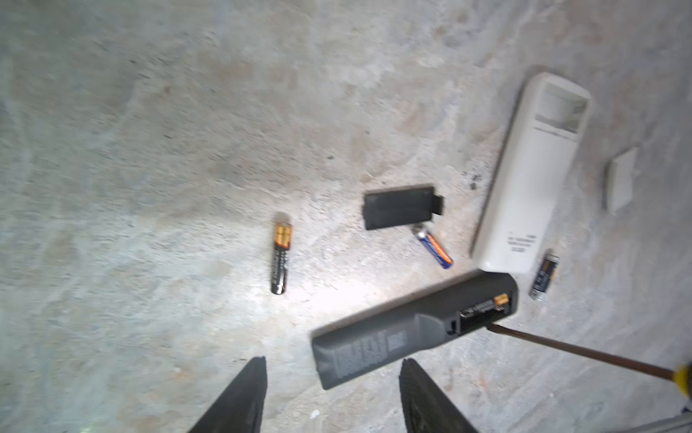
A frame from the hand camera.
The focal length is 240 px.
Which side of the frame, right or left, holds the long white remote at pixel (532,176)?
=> Right
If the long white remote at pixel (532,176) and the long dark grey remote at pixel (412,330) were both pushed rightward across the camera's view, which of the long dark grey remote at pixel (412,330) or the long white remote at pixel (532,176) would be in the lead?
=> The long white remote
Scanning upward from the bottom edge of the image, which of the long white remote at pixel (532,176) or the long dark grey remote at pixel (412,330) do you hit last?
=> The long white remote
